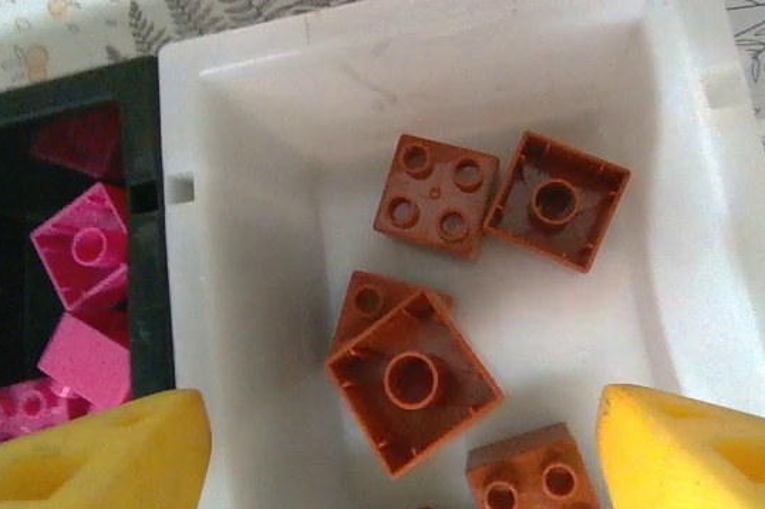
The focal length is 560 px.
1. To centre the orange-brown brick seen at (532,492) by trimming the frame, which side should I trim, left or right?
Left.
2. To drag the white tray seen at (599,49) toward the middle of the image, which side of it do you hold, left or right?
Left.
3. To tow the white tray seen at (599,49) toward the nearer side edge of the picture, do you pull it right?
Yes.
